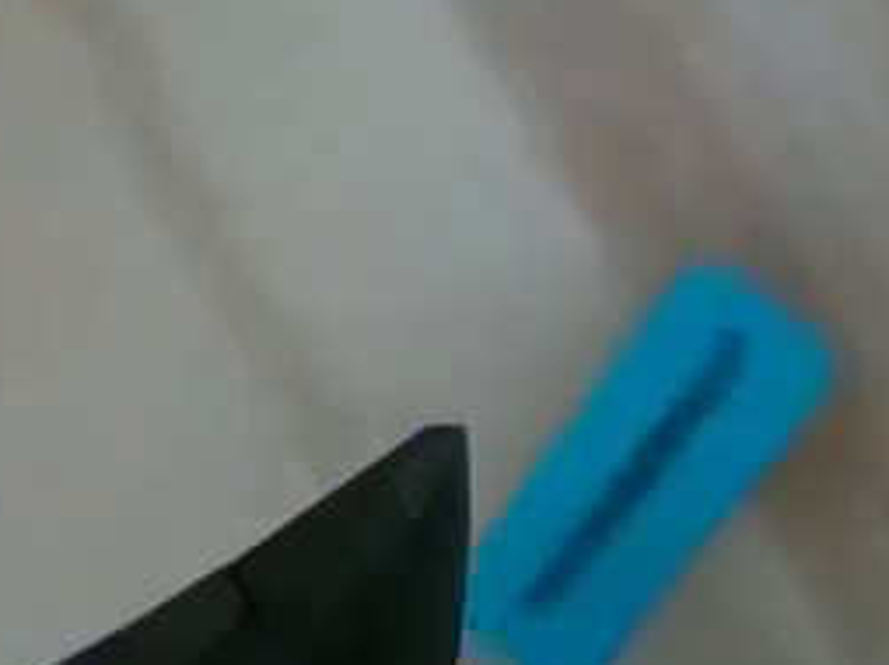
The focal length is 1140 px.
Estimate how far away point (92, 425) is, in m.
0.155
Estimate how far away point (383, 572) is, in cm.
7.6
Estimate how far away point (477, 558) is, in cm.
13.7
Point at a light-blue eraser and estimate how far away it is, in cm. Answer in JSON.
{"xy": [708, 393], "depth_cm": 13.2}
